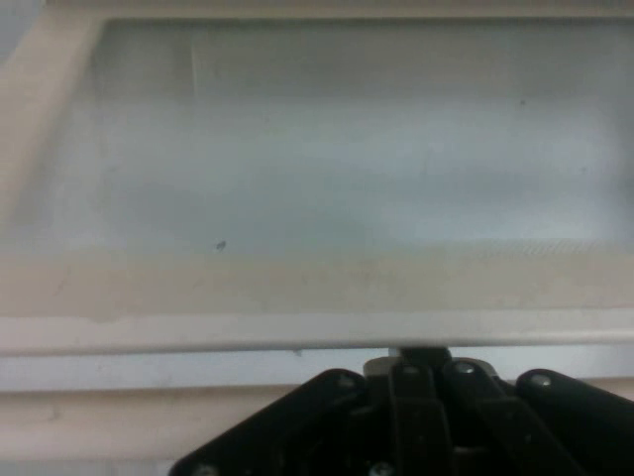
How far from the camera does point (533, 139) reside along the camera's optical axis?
13.98 inches

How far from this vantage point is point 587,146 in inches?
13.94

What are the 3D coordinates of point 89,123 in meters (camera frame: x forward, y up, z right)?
(0.353, 0.067, -0.133)

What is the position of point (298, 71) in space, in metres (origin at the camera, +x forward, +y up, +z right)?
(0.366, 0.101, -0.012)

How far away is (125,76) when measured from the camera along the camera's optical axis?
362 millimetres

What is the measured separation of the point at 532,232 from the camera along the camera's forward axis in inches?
13.31

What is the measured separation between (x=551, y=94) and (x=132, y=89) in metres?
0.251

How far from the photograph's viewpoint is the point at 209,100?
1.177 ft

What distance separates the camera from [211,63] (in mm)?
366

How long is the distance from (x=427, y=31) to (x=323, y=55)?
67mm

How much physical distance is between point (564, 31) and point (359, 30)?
0.128 metres

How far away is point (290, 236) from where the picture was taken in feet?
1.098

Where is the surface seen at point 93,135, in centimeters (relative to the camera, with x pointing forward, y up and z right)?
(35.1, 5.9, -13.0)

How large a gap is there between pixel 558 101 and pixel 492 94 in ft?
0.128

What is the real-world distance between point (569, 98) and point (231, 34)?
0.209 metres

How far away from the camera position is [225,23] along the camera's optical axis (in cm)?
37.4

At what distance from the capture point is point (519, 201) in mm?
343

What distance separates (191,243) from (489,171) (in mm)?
175
